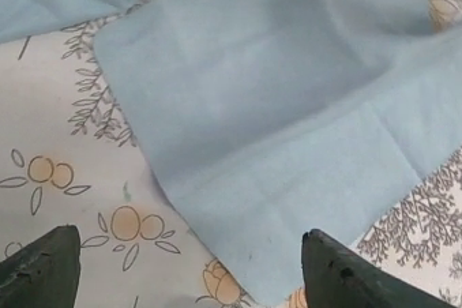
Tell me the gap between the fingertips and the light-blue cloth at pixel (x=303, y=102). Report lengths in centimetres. 8.5
